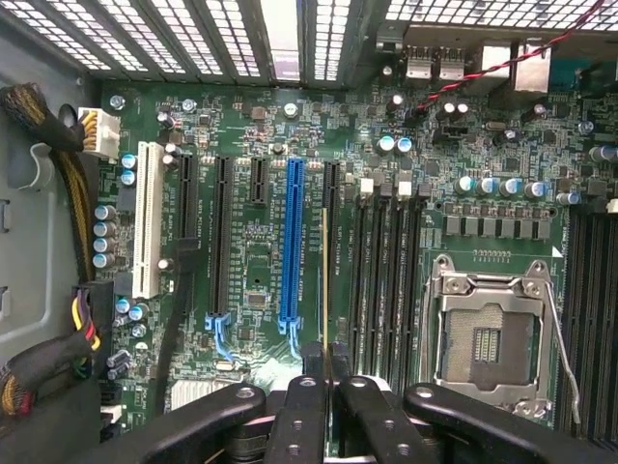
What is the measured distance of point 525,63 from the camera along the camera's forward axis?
189mm

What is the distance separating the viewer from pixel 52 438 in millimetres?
164

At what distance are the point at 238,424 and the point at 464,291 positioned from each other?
166 mm

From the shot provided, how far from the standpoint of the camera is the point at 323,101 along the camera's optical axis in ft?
0.719

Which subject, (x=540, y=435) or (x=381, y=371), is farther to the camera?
(x=381, y=371)

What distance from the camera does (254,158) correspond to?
0.210 metres

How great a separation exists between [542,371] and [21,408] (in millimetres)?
264

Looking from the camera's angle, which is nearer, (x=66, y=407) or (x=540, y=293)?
(x=66, y=407)

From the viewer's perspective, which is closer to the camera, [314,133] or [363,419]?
[363,419]

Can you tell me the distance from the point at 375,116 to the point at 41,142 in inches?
6.81

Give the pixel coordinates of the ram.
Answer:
(324, 280)

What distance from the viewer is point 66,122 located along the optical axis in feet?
0.664

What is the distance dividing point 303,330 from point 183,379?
7.6 cm

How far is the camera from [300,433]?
0.081 m

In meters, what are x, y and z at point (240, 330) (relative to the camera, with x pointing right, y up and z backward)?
(-0.039, -0.054, -0.222)

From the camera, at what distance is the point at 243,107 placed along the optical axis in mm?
218

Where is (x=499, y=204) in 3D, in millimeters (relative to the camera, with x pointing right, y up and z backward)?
(111, 19, -220)

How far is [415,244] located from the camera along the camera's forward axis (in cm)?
21.8

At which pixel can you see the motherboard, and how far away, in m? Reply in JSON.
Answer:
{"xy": [250, 261], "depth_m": 0.222}
